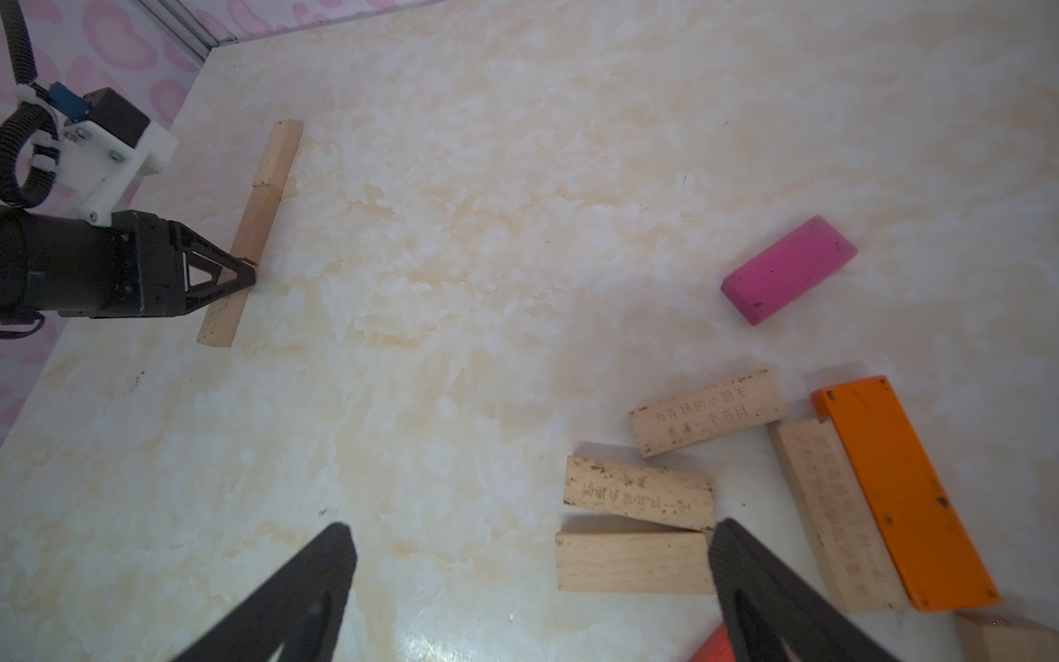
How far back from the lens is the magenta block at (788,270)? 20.4 centimetres
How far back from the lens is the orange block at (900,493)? 16.4 centimetres
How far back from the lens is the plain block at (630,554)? 18.8 centimetres
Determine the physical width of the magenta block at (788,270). 3.0 centimetres
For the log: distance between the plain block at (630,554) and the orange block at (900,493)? 12.2 centimetres
